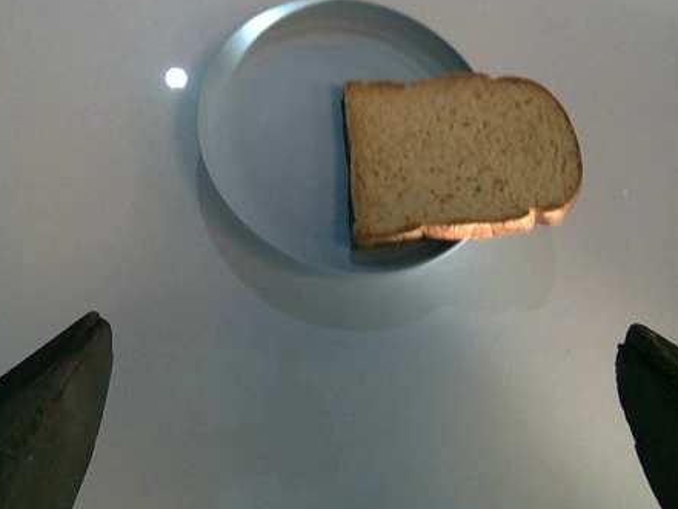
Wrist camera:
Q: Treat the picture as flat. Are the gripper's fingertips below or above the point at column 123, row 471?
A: The gripper's fingertips appear above the point at column 123, row 471 in the picture.
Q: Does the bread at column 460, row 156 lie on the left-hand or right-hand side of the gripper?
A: Should be right.
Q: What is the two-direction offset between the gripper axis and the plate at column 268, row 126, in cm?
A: The gripper should go 3.2 centimeters left and 8.4 centimeters down.
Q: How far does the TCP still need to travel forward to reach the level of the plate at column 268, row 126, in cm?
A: Around 29.6 centimeters forward.
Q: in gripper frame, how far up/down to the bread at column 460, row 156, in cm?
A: The up/down offset of the bread at column 460, row 156 from the tool axis, in the gripper's own frame, is 9.1 centimeters down.
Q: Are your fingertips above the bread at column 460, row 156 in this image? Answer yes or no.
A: No.
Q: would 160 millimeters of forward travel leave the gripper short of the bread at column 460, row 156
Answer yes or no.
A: yes
